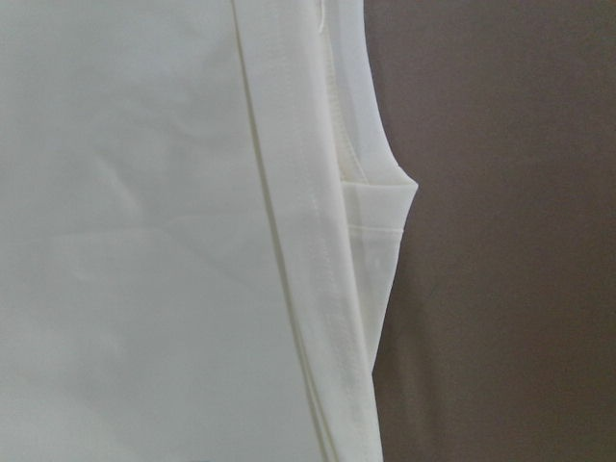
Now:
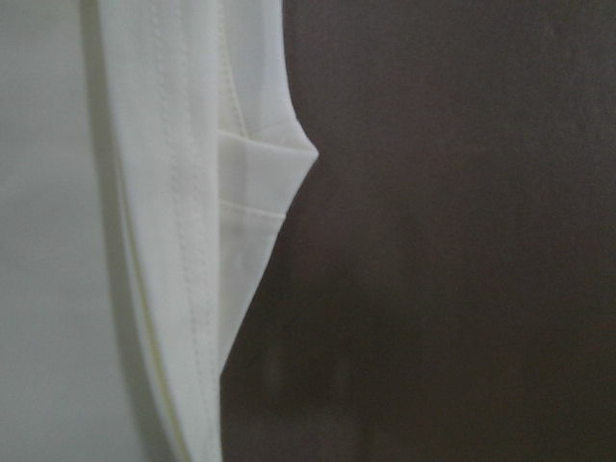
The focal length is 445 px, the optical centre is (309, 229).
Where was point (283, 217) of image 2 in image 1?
[402, 231]
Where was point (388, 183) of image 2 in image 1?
[473, 196]
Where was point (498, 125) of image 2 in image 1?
[552, 138]
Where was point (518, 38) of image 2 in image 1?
[554, 73]
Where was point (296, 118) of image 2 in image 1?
[398, 165]
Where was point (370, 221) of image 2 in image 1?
[465, 226]
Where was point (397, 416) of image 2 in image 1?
[517, 371]
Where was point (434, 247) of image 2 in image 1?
[520, 238]
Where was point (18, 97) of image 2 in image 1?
[232, 186]
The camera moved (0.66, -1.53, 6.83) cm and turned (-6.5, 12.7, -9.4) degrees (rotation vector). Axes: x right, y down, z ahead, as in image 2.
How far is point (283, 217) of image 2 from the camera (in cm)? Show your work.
In image 1: (402, 231)
Lens distortion: small
With the camera's turn undone = (402, 231) rotated by (6.5, -12.7, 9.4) degrees = (305, 188)
Parallax in y = 188 - 217 = -29 px
Pixels from centre = 188 - 229 = -41 px
Depth = (focal length * move down - pixels from centre * move ahead) / parallax = (445 * (-1.53) - (-41) * 6.83) / (-29) = (-680.85 - (-280.03)) / (-29) = -400.82 / (-29) = 13.8 cm
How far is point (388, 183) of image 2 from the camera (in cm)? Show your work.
In image 1: (473, 196)
Lens distortion: small
With the camera's turn undone = (473, 196) rotated by (6.5, -12.7, 9.4) degrees = (376, 166)
Parallax in y = 166 - 183 = -17 px
Pixels from centre = 166 - 229 = -63 px
Depth = (focal length * move down - pixels from centre * move ahead) / parallax = (445 * (-1.53) - (-63) * 6.83) / (-17) = (-680.85 - (-430.29)) / (-17) = -250.56 / (-17) = 14.7 cm
